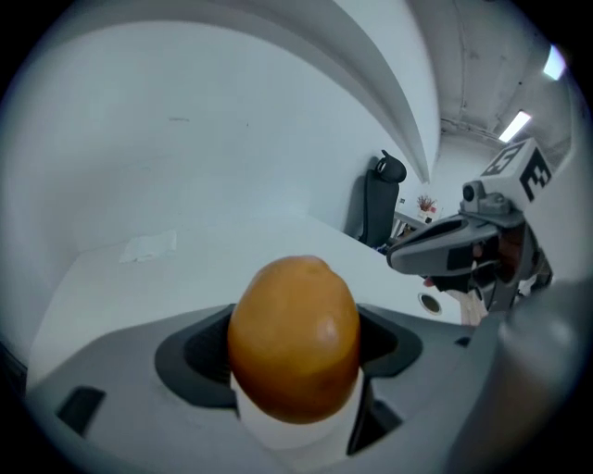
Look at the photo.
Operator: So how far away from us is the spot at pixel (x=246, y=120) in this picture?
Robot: 0.299 meters
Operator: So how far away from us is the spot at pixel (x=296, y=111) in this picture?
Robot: 0.360 meters
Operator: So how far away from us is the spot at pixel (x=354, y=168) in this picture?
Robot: 0.674 meters
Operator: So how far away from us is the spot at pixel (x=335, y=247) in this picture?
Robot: 0.378 meters
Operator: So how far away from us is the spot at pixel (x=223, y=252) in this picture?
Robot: 0.285 meters
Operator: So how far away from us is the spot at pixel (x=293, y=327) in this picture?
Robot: 0.061 meters
